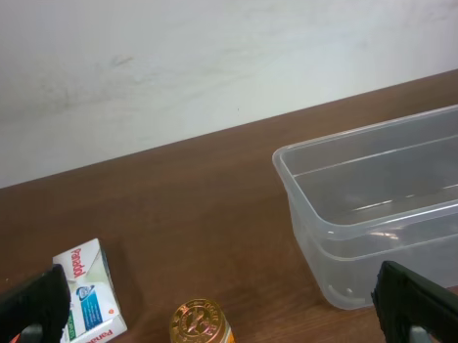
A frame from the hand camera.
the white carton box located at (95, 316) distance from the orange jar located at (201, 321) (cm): 10.9
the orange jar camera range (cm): 22.1
